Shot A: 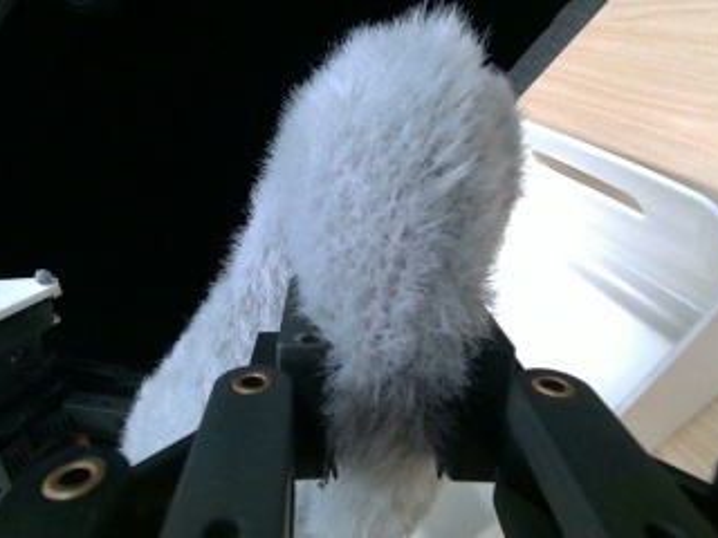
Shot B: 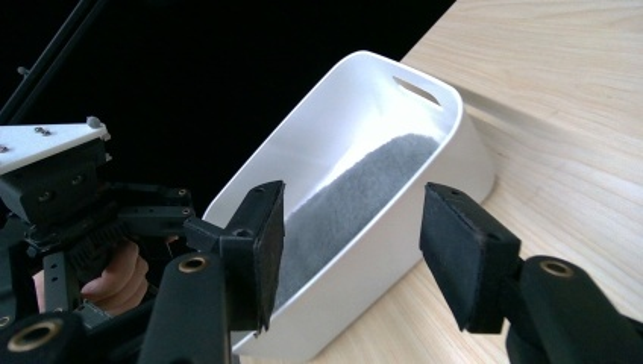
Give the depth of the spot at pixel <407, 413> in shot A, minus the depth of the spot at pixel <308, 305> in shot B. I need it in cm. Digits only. -16
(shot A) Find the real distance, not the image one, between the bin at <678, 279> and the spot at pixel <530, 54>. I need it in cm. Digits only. 109
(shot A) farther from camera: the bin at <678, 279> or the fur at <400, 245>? bin
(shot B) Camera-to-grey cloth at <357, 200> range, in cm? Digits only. 28
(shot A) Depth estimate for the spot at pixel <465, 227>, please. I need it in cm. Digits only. 8
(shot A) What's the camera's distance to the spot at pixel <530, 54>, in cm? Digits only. 119
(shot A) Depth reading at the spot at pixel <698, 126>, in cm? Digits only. 31
